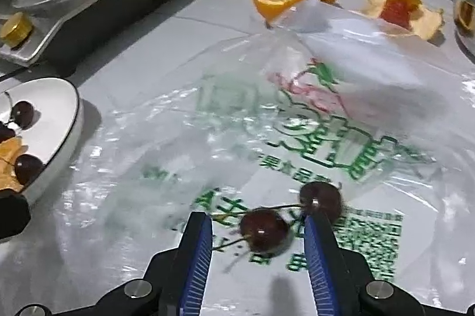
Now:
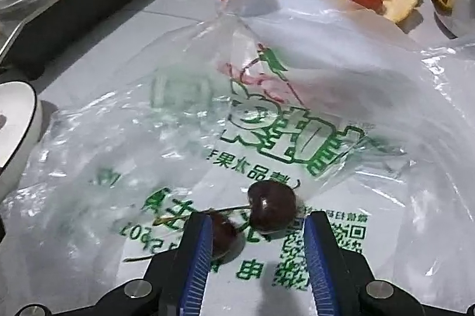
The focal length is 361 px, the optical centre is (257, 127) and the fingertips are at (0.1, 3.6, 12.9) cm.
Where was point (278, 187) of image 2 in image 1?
[327, 188]
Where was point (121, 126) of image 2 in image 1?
[170, 127]
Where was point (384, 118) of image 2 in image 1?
[418, 130]
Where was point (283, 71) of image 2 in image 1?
[334, 84]
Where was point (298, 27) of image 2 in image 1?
[349, 45]
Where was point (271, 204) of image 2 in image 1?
[321, 204]
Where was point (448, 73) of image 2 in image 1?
out of view
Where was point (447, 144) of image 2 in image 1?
out of view
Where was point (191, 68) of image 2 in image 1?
[243, 76]
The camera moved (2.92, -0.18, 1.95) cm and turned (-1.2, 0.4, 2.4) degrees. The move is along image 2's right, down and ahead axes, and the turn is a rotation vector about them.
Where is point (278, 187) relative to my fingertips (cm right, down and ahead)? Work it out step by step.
Match in image 1: (327, 188)
Lens distortion: small
Without the rotation = (327, 188) rotated by (1.2, -0.4, -2.4) degrees = (326, 177)
Parallax in x = 326 − 278 = 48 px
Pixels from centre = 326 − 257 = 69 px
Depth = (focal length × move right − pixels from centre × move ahead) / parallax = (361 × 2.92 − 69 × 1.95) / 48 = (1054.12 − 134.55) / 48 = 919.57 / 48 = 19.2 cm
Right of the camera = (x − centre x) × depth / focal length = (278 − 257) × 19.2 / 361 = 1.1 cm
Down from the camera = (y − centre y) × depth / focal length = (187 − 127) × 19.2 / 361 = 3.2 cm
Offset = (right, down, depth) − fingertips = (1.1, 3.2, 19.2) − (0.1, 3.6, 12.9) = (1.0, -0.4, 6.3) cm
Between the fingers? no
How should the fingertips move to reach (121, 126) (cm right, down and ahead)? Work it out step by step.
Match in image 1: (170, 127)
Lens distortion: too large to triangulate
Depth by eye ≈ 24.3 cm
Right of the camera ≈ -9.6 cm
Down from the camera ≈ -0.1 cm
Offset = (right, down, depth) − fingertips = (-9.6, -0.1, 24.3) − (0.1, 3.6, 12.9) = (-9.7, -3.7, 11.4) cm
Between the fingers? no
